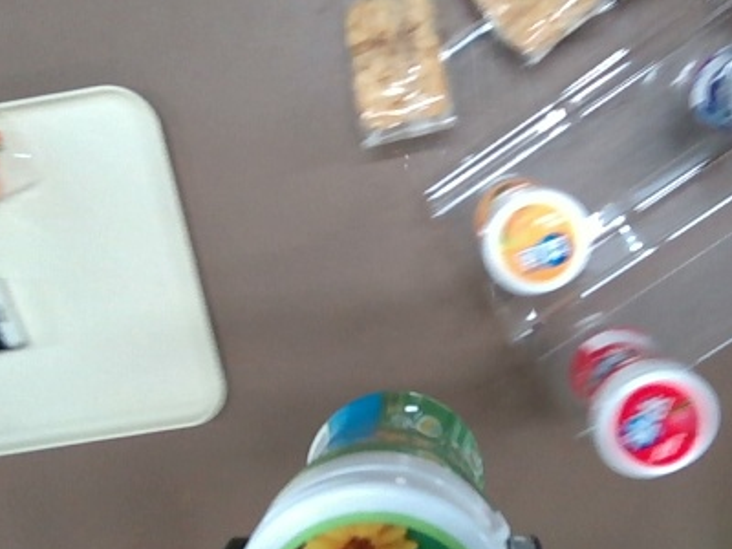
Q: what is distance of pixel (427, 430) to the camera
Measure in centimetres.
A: Approximately 16.8 cm
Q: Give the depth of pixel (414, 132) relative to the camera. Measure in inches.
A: Approximately 18.8 in
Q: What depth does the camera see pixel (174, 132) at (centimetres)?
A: Approximately 54.2 cm
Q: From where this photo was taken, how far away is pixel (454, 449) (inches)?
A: Approximately 6.5 in
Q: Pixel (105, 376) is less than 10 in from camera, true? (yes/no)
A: No
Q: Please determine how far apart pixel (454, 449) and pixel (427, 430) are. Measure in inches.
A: Approximately 0.3 in
